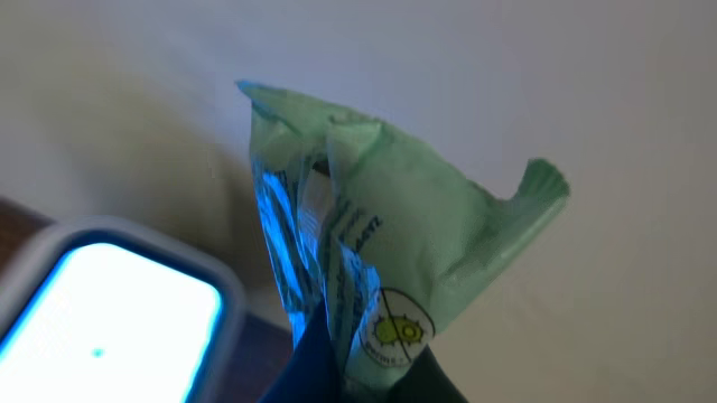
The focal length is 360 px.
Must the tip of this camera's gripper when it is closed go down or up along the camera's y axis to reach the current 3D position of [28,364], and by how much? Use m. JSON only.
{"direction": "down", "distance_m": 0.023}

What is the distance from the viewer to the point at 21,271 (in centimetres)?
13.6

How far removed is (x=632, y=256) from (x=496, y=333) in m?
0.112

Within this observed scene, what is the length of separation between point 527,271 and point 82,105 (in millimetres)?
278

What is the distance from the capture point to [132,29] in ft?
0.505

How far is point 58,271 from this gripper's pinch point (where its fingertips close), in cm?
13.1

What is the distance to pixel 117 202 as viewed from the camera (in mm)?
202

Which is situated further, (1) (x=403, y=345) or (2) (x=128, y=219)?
(2) (x=128, y=219)

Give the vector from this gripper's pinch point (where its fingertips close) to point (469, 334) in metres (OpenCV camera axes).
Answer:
(0.092, 0.073, 0.195)

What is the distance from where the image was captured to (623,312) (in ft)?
0.928

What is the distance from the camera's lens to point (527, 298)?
0.267m

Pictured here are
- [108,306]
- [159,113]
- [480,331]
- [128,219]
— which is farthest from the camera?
[480,331]

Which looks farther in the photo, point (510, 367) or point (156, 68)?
point (510, 367)

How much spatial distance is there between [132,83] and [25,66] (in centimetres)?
4.4

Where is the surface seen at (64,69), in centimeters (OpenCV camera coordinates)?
(-12.9, -5.8, 15.9)

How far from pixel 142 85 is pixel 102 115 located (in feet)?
0.089

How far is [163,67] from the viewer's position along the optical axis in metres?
0.162

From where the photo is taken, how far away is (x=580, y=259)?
249 mm

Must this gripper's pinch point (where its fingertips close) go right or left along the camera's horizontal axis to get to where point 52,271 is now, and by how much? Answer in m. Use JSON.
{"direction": "left", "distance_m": 0.122}

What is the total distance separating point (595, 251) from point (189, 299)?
258mm

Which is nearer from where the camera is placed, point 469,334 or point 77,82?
point 77,82

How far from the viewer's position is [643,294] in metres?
0.275

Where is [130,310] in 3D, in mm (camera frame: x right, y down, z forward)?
(-98, 48, 157)

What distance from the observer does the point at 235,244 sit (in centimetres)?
22.3

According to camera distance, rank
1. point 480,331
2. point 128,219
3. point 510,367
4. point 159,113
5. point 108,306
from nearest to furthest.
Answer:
point 108,306, point 159,113, point 128,219, point 480,331, point 510,367

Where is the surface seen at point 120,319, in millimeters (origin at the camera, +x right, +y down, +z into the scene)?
(-100, 51, 153)

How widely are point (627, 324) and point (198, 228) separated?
1.095ft
